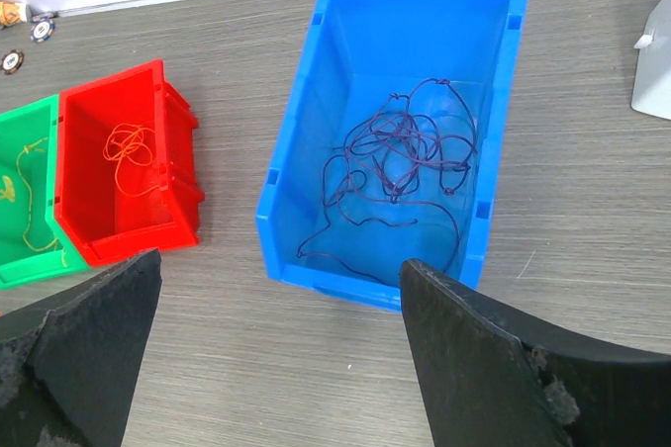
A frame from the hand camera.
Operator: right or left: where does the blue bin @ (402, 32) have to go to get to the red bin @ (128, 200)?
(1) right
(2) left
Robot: (2)
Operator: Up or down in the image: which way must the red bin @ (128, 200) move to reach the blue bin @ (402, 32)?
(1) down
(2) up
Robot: (2)
